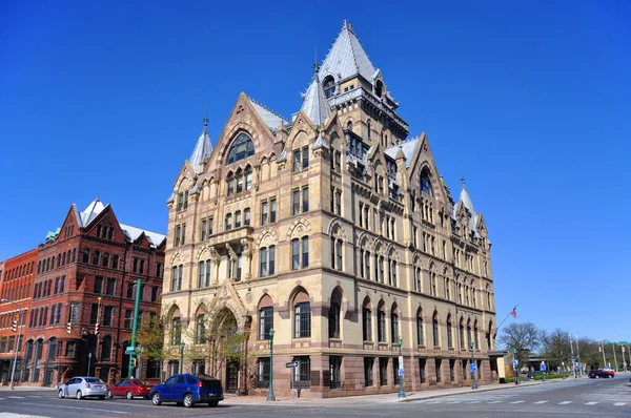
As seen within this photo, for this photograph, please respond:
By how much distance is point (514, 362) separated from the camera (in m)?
59.8

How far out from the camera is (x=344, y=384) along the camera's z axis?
38688 mm

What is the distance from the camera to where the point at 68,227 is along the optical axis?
66.1 m

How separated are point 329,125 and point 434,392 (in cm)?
2437

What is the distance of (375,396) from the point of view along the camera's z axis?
39406 millimetres

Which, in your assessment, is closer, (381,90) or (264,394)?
(264,394)

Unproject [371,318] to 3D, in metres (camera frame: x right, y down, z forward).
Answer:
(4.75, 9.28, 44.03)

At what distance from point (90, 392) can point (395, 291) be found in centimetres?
2670

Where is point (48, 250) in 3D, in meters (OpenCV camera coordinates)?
(-35.21, 5.49, 68.88)

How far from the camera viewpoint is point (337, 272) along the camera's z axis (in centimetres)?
4028

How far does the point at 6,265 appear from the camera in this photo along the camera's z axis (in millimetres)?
78625

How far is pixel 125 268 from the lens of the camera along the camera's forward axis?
68625 millimetres

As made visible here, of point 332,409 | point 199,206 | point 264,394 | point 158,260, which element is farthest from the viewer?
point 158,260

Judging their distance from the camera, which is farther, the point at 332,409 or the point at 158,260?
the point at 158,260

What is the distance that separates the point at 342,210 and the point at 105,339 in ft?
126

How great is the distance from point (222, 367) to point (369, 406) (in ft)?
62.1

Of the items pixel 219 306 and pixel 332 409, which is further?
pixel 219 306

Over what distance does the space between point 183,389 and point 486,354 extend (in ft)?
155

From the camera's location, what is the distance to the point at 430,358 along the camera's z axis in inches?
2025

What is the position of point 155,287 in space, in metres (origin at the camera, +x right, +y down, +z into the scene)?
(-22.14, 10.82, 72.00)

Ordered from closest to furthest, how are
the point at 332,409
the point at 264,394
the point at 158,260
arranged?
the point at 332,409, the point at 264,394, the point at 158,260

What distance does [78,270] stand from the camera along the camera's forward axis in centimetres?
6250

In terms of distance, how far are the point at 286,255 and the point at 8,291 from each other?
183ft
